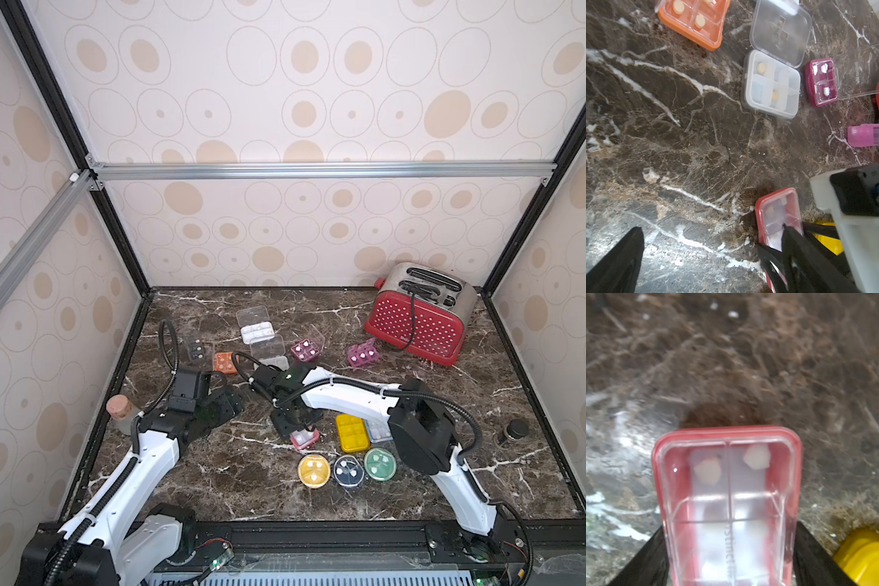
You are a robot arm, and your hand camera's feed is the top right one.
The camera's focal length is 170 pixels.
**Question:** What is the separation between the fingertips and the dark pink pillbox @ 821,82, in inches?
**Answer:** around 12in

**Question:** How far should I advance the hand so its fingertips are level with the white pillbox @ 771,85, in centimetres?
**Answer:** around 16cm

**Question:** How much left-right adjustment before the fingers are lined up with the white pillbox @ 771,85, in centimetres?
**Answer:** 8cm to the right

